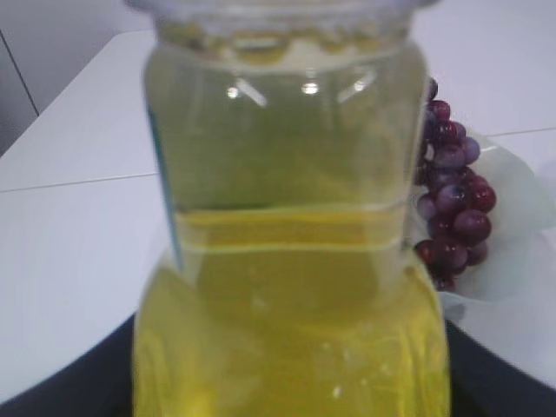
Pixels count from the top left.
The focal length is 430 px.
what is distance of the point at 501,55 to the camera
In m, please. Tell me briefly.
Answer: The distance between the lens and the point at 501,55 is 0.61 m.
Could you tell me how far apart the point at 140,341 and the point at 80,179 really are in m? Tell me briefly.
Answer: The distance from the point at 140,341 to the point at 80,179 is 0.39 m.
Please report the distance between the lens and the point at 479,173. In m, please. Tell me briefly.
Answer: The depth of the point at 479,173 is 0.31 m.
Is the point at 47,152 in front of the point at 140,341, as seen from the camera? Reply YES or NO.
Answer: NO.
